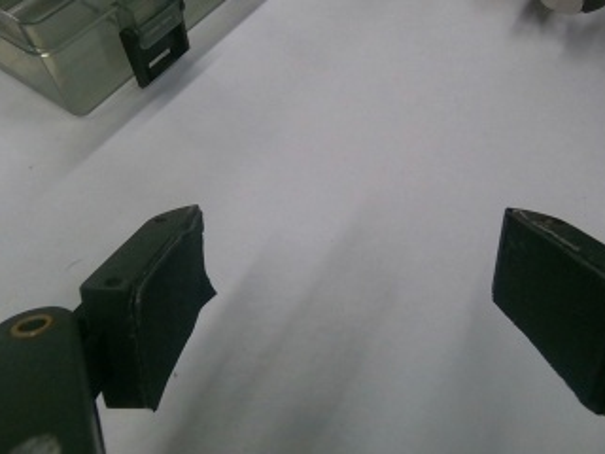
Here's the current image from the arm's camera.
Query: How far is the black latch seen at (155, 46) from the surface at (501, 63)? Measure in inches. Roughly is fine. Answer in a sentence.
Result: The black latch seen at (155, 46) and the surface at (501, 63) are 6 inches apart.
Query: Guess how far the black latch seen at (155, 46) is from the lens. Measure in inches. Roughly is fine. Answer in a sentence.
Result: The distance between the lens and the black latch seen at (155, 46) is 6 inches.
Query: How far does the camera sit from the surface at (585, 377)? Measure in inches. Roughly is fine. Answer in a sentence.
Result: By my estimate, the surface at (585, 377) is 3 inches from the camera.
Query: depth of the surface at (55, 269)
Measure in inches. Roughly is fine. Answer in a sentence.
Result: Along the camera's viewing axis, the surface at (55, 269) is 5 inches out.
Query: The surface at (154, 432) — depth? Measure in inches. Roughly is fine. Answer in a sentence.
Result: The camera sees the surface at (154, 432) at a depth of 4 inches.
